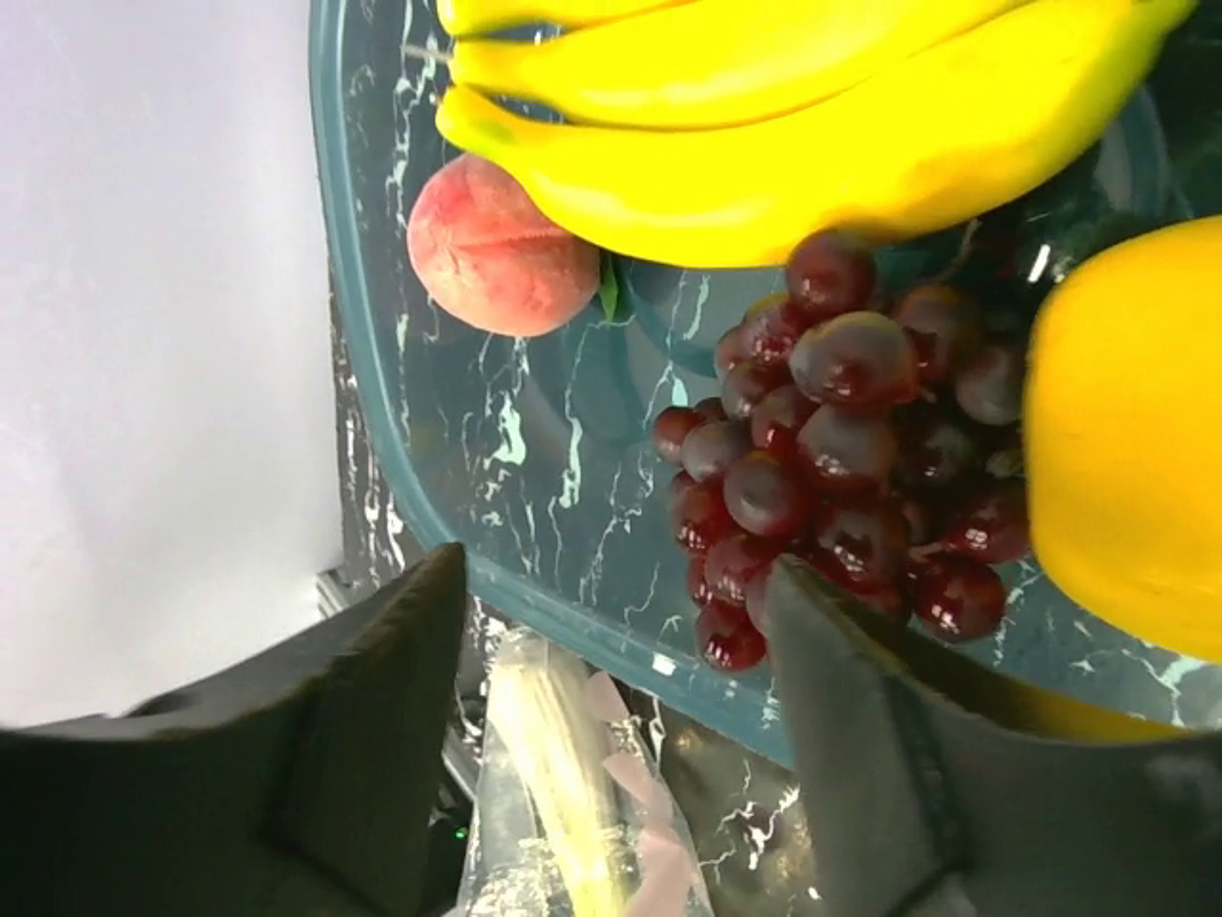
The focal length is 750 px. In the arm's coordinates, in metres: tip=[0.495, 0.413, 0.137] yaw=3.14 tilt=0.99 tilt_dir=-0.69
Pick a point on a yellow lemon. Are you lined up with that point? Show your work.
Yellow lemon: pixel (1121, 409)
Where the gripper would land if it went straight down: (731, 518)
Error right in the picture ~ 0.070 m
Error up in the picture ~ 0.036 m
Picture right, in the arm's axes = (cos(yaw), sin(yaw)) = (cos(3.14), sin(3.14)) = (-1.000, 0.002)
Picture up, in the arm's axes = (-sin(yaw), cos(yaw)) = (-0.002, -1.000)
Move = error right * picture right + error up * picture up = 0.070 * (-1.000, 0.002) + 0.036 * (-0.002, -1.000) = (-0.070, -0.036) m
New position = tip + move = (0.495, 0.413) + (-0.070, -0.036) = (0.425, 0.377) m
Length of the move = sqrt((-0.070)**2 + (-0.036)**2) = 0.079 m
Lined up (within 0.02 m)? 0.079 >= 0.02, so no
